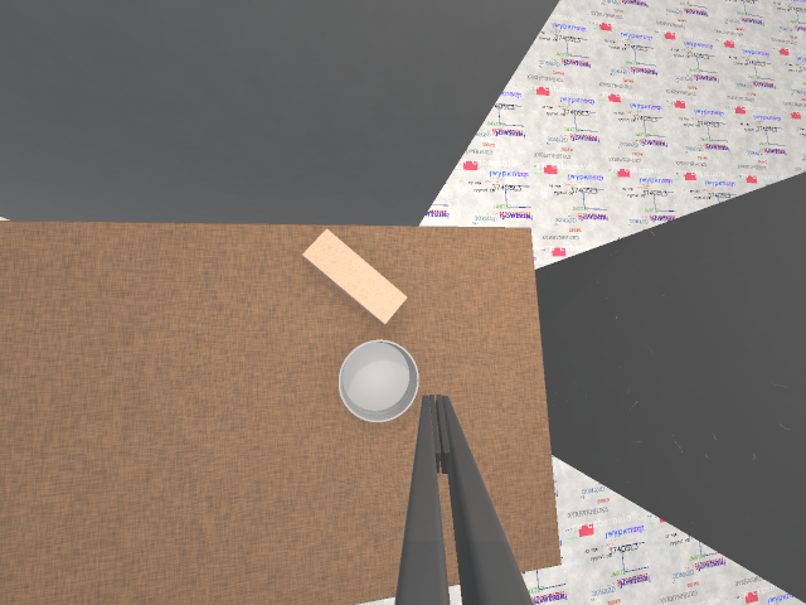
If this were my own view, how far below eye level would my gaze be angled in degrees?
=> 79
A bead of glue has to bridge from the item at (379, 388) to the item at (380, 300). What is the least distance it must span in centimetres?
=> 2.0
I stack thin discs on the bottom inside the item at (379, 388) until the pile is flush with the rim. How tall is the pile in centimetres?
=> 4.4
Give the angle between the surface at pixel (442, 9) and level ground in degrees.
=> 90
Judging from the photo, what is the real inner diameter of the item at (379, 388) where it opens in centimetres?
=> 9.6
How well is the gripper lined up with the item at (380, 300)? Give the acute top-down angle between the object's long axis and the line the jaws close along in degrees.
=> 38
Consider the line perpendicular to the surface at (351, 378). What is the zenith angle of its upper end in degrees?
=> 0
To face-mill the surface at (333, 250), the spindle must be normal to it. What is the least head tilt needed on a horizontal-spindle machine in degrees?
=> 90
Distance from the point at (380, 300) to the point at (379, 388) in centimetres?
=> 12.3
